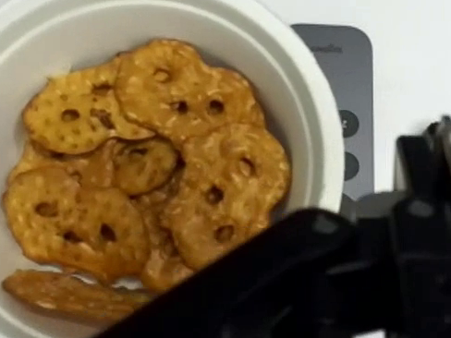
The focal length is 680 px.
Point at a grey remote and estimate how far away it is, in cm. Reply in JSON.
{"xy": [339, 43], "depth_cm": 31.9}
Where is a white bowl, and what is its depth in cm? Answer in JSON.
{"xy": [93, 13], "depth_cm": 26.9}
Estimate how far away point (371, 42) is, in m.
0.32
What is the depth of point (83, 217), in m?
0.25
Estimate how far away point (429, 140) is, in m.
0.16
